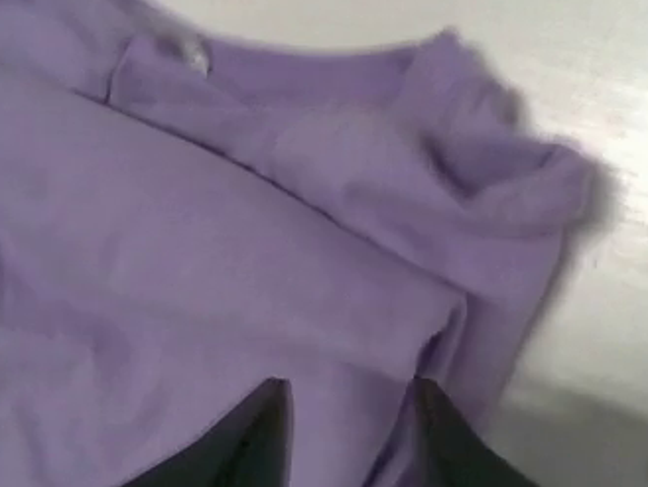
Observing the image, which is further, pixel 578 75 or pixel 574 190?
pixel 578 75

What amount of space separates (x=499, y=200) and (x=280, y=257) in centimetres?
5.7

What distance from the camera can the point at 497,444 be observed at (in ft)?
0.66

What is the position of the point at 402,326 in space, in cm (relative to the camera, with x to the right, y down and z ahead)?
(1.9, 2.0, 18.5)

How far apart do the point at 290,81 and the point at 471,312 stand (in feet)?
0.31

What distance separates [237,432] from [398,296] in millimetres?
85

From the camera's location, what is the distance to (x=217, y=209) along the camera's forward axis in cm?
21.0

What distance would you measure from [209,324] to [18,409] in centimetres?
8.9

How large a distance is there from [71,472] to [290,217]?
0.11 metres

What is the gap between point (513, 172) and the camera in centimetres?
18.2

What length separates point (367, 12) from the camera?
0.23 meters

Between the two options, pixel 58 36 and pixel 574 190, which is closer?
pixel 574 190

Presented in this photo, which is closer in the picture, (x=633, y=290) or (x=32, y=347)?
(x=633, y=290)

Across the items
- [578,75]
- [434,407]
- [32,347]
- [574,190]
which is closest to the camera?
[434,407]

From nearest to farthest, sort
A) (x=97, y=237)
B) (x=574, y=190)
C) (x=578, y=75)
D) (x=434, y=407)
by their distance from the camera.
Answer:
(x=434, y=407)
(x=574, y=190)
(x=578, y=75)
(x=97, y=237)

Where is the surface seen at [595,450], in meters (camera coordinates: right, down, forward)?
(0.069, 0.053, 0.188)

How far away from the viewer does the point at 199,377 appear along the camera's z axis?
217mm

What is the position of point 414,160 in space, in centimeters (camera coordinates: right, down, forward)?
(2.1, -1.9, 18.2)

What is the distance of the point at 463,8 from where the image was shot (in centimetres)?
21.2

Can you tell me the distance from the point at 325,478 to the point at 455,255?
0.06 meters

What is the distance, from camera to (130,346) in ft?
0.76

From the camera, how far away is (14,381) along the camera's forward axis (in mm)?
256

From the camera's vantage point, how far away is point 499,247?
183mm
